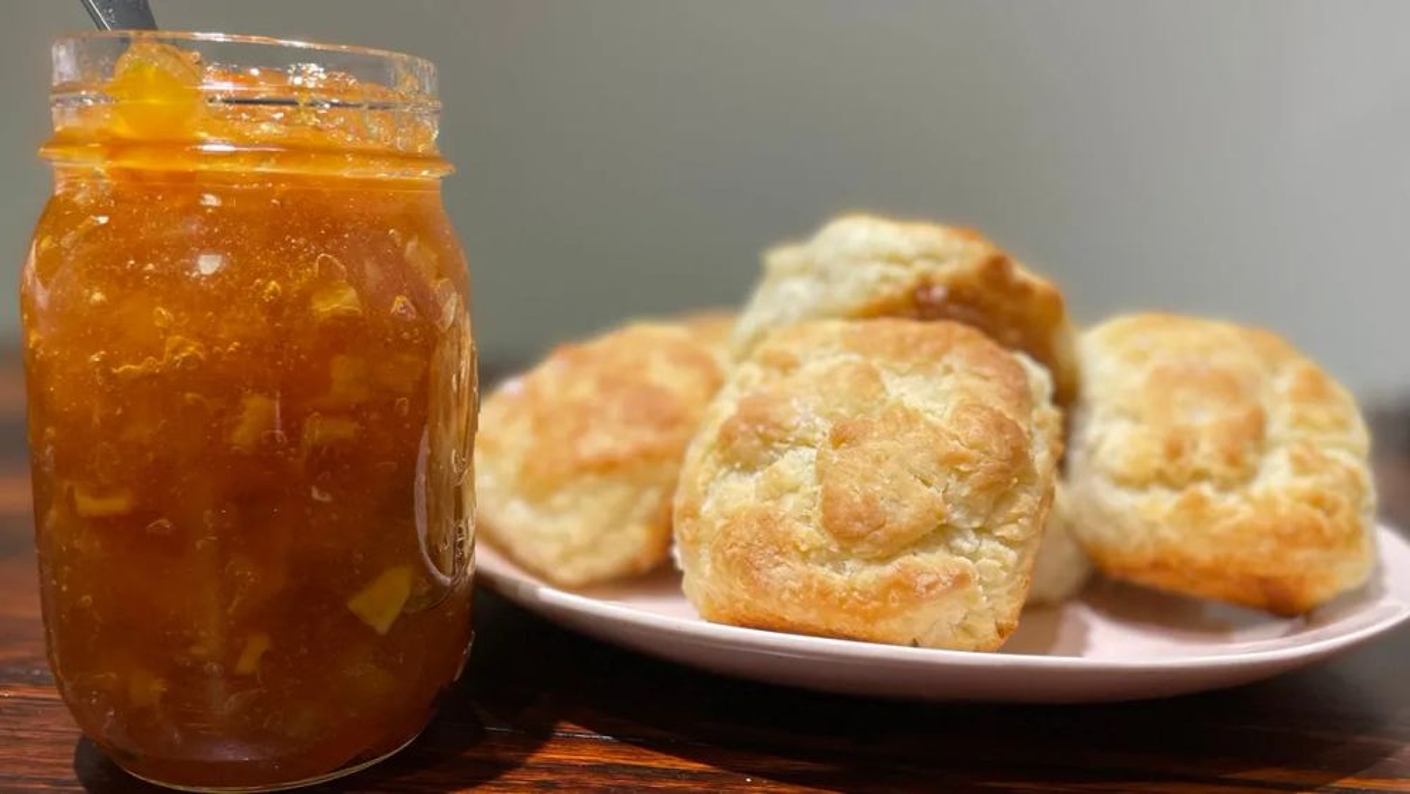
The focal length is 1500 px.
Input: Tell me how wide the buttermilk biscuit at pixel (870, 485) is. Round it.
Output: 7 cm
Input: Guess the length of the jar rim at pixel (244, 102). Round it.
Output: 7 cm
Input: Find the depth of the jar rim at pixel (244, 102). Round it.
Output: 26 cm
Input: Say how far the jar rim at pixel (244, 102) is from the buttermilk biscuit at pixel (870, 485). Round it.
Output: 13 cm
